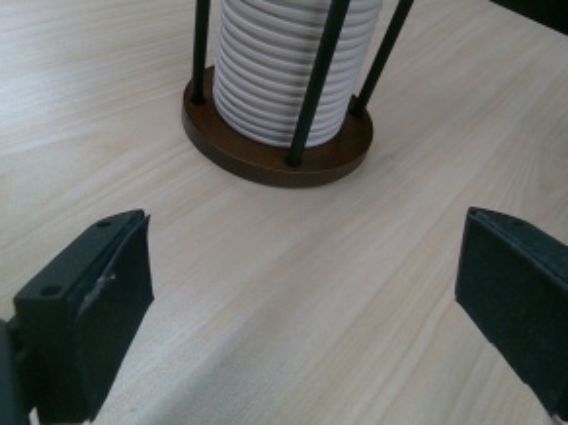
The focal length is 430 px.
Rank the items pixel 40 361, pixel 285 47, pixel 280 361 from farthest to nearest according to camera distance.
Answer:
pixel 285 47 > pixel 280 361 > pixel 40 361

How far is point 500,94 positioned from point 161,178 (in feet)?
0.932

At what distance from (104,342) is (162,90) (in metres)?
0.195

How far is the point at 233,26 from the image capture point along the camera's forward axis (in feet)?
0.600

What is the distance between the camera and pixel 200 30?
0.641ft

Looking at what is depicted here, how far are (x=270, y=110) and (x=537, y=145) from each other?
20.8 cm

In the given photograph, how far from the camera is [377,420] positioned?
0.145m

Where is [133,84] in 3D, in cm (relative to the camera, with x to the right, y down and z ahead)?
(-8.7, -7.4, 23.9)

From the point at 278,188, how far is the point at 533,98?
0.264m

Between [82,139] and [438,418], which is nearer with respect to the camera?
[438,418]

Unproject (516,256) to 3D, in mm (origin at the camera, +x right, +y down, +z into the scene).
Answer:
(38, 7, 71)

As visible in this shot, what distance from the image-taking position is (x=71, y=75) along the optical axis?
0.758 feet

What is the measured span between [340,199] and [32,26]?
0.722 ft

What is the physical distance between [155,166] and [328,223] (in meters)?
0.087

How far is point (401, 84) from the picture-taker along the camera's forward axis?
0.314 m

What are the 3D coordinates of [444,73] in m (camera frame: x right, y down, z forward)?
(0.128, -0.113, 0.345)

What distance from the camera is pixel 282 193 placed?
20.7 centimetres

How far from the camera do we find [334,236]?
19.6cm

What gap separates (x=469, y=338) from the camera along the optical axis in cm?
17.6

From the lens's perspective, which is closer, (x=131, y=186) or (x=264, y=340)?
(x=264, y=340)

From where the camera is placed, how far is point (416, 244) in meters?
0.206

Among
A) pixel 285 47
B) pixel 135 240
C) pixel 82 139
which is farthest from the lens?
pixel 82 139

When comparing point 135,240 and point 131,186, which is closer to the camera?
point 135,240
